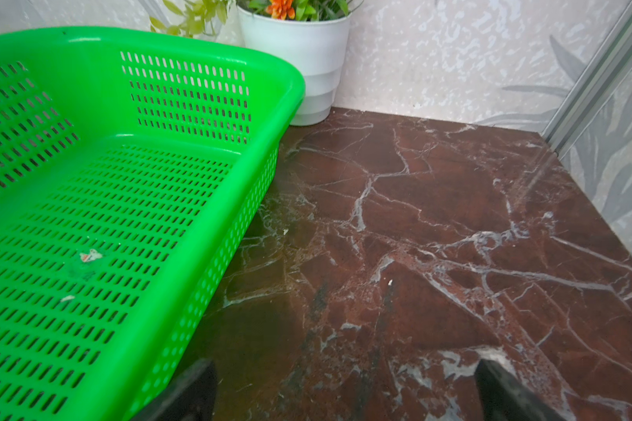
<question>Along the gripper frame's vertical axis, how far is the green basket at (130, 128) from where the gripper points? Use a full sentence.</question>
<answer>In the end effector frame, the vertical misalignment between the approach axis and the green basket is 0.042 m up.</answer>
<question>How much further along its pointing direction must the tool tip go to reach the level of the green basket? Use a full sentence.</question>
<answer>Along the tool axis, the green basket sits beyond the tool tip by 0.246 m.</answer>
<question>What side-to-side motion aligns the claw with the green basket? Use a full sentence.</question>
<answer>To line the gripper up with the green basket, it needs to move 0.242 m to the left.</answer>
